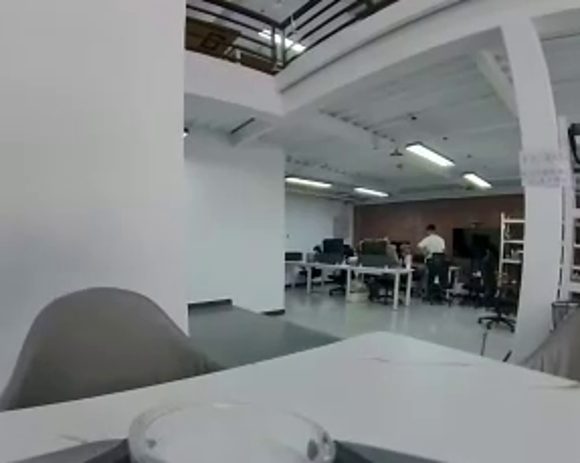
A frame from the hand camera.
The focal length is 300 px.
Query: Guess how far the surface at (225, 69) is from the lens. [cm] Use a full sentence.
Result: In camera coordinates, the surface at (225, 69) has a depth of 305 cm.
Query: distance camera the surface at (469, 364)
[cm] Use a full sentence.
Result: The distance between the camera and the surface at (469, 364) comes out to 36 cm.
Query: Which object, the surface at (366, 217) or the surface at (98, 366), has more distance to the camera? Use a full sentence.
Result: In terms of distance to the camera, between the surface at (366, 217) and the surface at (98, 366) the larger belongs to the surface at (366, 217).
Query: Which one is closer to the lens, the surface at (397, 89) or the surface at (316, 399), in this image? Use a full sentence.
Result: Of the surface at (397, 89) and the surface at (316, 399), the one in front from the camera's view is the surface at (316, 399).
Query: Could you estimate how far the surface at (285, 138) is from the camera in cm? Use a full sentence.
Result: From where the picture was taken, the surface at (285, 138) is about 483 cm away.
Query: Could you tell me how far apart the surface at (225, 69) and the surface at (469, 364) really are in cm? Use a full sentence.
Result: The segment joining the surface at (225, 69) and the surface at (469, 364) has a length of 337 cm.
